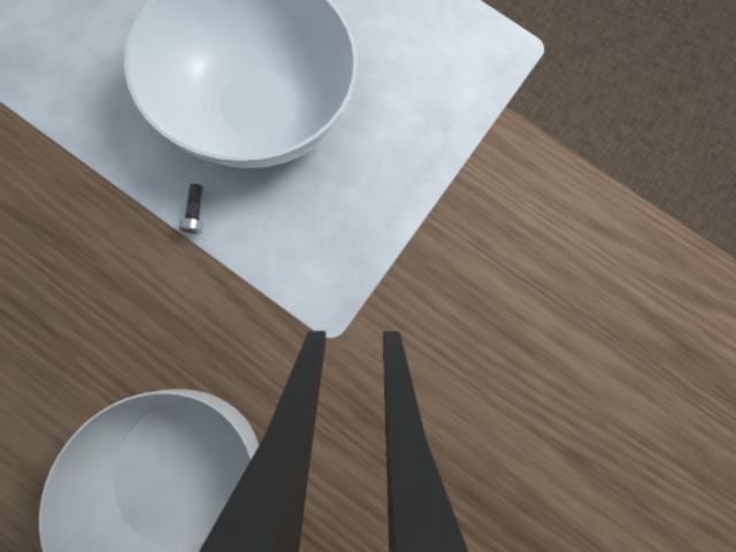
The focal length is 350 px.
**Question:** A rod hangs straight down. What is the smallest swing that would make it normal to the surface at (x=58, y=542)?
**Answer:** about 88 deg

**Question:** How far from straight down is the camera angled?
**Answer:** about 12 deg

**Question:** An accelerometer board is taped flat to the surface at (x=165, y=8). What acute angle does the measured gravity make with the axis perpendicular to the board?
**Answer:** about 79 deg

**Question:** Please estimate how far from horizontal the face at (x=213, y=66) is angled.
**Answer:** about 33 deg

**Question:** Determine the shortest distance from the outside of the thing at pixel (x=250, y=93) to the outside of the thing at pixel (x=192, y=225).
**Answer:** about 0.026 m

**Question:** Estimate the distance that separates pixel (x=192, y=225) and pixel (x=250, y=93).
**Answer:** about 0.145 m

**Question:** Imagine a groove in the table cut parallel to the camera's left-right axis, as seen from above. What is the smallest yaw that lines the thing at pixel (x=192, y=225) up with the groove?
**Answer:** about 88 deg

